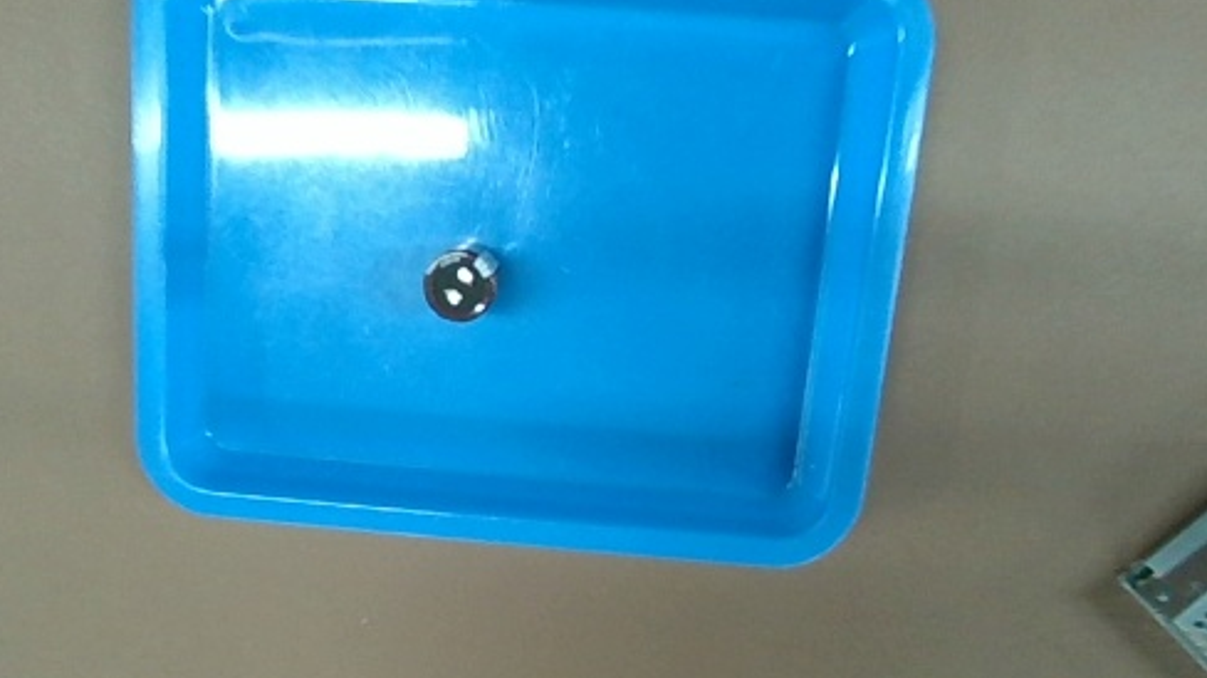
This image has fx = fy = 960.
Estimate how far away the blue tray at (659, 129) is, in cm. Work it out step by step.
Physical size ≈ 33.1 cm
Edges: (138, 210), (898, 264)
Size in the image = √((898 - 138)² + (264 - 210)²) = 762 px
Depth = focal length × physical size / size in the image = 960 × 33.1 / 762 = 41.7 cm
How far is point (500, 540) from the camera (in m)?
0.443
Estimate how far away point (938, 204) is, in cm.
43.2
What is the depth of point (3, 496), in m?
0.480
